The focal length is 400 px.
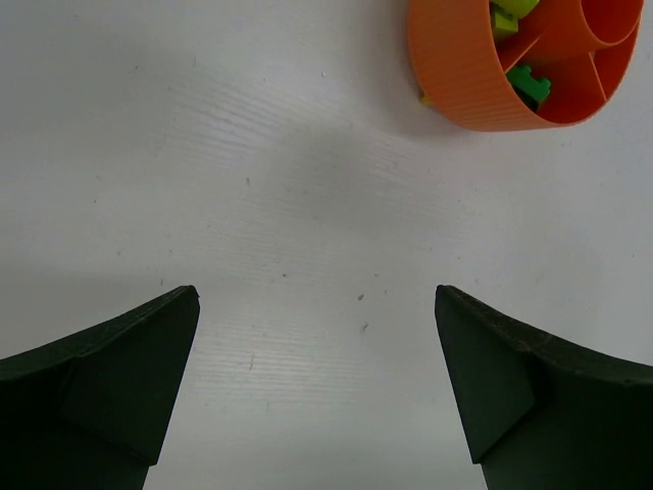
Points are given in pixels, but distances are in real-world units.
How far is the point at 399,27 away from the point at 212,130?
0.167 meters

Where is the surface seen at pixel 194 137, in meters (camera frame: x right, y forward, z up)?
(-0.087, 0.255, 0.073)

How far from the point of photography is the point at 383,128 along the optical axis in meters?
0.314

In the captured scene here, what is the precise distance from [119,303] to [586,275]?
484mm

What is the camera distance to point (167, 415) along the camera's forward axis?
0.124 m

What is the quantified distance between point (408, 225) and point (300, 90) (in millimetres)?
140

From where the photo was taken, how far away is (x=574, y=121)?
275mm

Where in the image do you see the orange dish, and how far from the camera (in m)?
(458, 70), 0.254 m

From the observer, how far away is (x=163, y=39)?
0.239 m

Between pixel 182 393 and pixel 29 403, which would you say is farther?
pixel 182 393

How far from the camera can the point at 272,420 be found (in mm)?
314

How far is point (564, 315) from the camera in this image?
45.9 cm

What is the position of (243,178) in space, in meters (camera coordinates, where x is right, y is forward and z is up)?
(-0.059, 0.273, 0.050)

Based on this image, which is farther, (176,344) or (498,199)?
(498,199)

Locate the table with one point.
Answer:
[256,184]

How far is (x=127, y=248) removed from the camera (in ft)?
0.815

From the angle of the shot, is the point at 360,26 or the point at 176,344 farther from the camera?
the point at 360,26

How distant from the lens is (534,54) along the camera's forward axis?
10.57 inches

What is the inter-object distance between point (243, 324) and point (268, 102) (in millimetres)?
157
